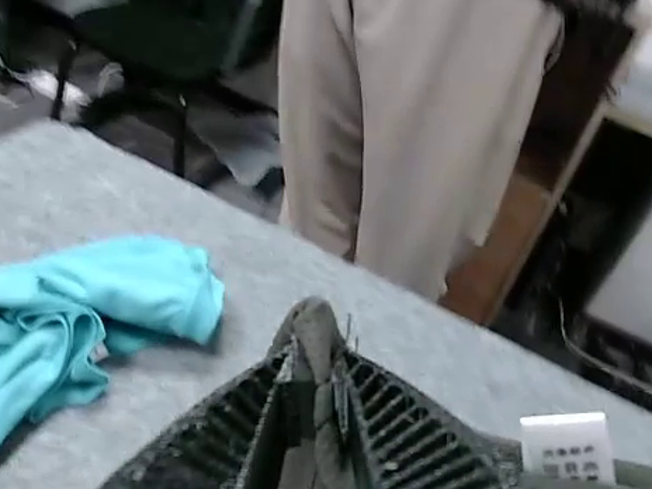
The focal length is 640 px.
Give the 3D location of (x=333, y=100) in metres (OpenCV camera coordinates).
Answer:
(0.010, -0.176, 0.783)

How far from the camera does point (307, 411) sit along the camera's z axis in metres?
0.121

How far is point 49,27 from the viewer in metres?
2.303

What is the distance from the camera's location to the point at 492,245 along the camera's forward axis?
1049 millimetres

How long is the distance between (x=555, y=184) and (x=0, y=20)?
2.064m

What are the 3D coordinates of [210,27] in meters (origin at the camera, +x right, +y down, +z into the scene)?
(-0.338, -0.634, 1.888)

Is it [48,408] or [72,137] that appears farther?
[72,137]

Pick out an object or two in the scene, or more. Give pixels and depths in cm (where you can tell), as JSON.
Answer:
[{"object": "crumpled teal shirt", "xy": [55, 319], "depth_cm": 45.5}, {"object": "white sewn-in label", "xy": [569, 446]}]

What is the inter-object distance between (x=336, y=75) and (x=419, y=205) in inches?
7.24

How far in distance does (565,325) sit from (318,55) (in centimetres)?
106.3

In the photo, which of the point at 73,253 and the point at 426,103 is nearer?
the point at 73,253

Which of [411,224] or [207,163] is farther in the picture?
[207,163]

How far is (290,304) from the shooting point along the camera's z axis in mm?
594

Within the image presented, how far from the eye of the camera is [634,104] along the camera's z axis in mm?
1200

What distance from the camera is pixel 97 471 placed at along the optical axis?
0.420 meters

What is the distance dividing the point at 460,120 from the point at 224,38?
1299 mm

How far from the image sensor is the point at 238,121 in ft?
6.841

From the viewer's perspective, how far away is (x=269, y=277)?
24.37 inches
